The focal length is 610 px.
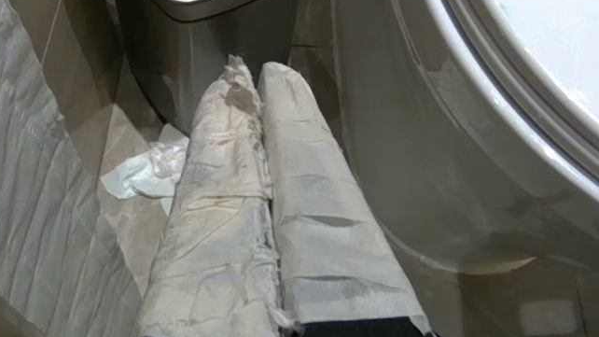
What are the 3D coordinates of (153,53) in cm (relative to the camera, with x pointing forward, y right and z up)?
(69.4, -17.5, 13.5)

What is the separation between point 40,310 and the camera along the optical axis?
1.074 ft

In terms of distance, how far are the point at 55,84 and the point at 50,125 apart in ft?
1.09

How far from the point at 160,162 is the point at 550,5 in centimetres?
55.7

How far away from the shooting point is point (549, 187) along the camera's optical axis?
40.2cm

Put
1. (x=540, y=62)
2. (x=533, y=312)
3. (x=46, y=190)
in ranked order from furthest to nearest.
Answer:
(x=533, y=312) → (x=540, y=62) → (x=46, y=190)

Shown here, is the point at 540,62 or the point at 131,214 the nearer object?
the point at 540,62

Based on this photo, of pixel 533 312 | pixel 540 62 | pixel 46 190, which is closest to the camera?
pixel 46 190

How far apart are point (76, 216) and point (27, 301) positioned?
0.08 meters

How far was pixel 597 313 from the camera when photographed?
2.597ft

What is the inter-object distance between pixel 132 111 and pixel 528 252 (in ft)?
1.79

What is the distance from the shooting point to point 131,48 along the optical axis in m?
0.74

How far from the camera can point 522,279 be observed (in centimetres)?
79.8

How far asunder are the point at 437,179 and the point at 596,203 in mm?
279

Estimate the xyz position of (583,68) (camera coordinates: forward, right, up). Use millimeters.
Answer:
(379, 162, 59)

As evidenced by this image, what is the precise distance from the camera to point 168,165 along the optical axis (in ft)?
2.68

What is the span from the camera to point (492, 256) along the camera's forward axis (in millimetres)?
746

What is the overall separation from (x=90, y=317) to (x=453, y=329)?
0.47 m

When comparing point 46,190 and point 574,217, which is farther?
point 574,217

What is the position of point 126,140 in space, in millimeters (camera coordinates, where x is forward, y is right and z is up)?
(842, -251, 39)

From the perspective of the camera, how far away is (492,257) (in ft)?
2.45

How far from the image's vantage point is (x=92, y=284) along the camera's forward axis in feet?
1.41
